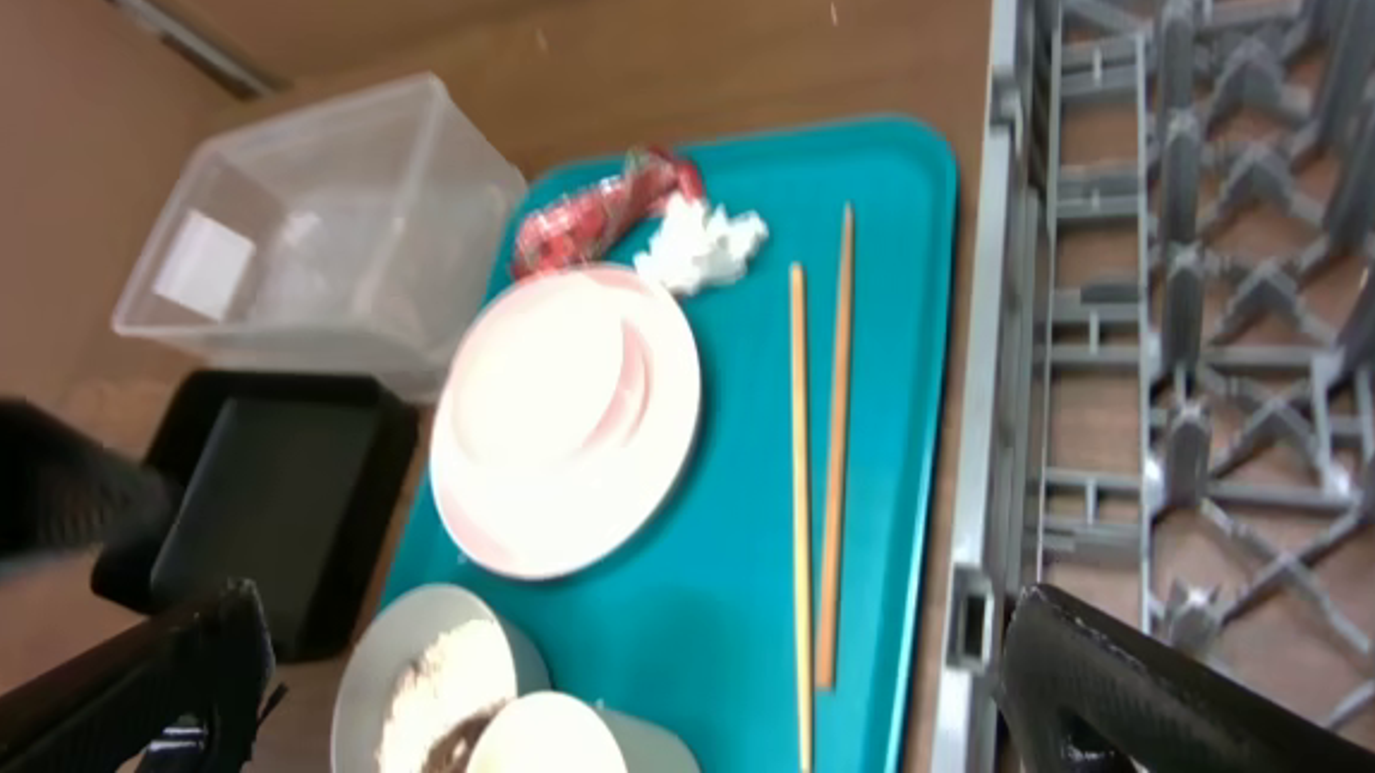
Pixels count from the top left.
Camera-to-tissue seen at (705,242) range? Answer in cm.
About 43.2 centimetres.
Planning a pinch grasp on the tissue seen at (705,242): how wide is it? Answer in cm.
My estimate is 5.3 centimetres.
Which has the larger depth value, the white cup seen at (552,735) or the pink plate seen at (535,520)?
The pink plate sits farther back.
